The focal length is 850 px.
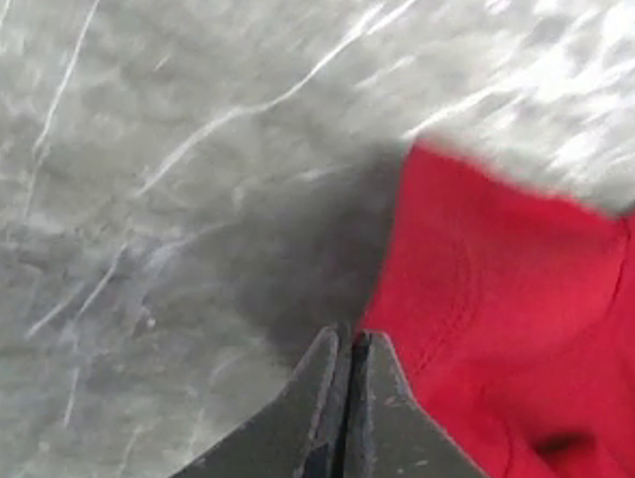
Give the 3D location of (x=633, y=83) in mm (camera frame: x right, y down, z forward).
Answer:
(145, -71, 376)

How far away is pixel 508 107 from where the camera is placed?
1.131 ft

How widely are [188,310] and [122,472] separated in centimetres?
6.1

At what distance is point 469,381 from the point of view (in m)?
0.33

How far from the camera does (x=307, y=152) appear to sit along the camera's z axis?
306mm

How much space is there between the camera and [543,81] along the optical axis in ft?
1.15

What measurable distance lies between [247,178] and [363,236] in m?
0.05

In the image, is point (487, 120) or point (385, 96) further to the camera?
point (487, 120)

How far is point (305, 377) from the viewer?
0.383 feet

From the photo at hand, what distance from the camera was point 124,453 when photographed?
0.976ft

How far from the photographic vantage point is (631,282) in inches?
15.20

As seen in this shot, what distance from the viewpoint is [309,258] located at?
316mm

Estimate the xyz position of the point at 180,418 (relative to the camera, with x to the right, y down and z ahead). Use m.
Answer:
(-0.048, 0.064, 0.305)

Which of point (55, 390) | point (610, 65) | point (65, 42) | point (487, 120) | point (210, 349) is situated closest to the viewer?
point (65, 42)

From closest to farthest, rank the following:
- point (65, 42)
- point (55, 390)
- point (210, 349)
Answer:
point (65, 42) → point (55, 390) → point (210, 349)

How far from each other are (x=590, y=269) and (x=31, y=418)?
0.23 m

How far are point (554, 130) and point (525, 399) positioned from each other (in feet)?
0.38

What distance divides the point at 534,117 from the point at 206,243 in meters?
0.15

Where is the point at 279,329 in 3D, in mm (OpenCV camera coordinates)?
(-13, 34, 316)

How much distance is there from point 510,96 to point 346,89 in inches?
3.07

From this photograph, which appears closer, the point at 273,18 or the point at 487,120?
the point at 273,18

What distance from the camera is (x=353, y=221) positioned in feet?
1.05

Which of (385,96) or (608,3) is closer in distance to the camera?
(385,96)
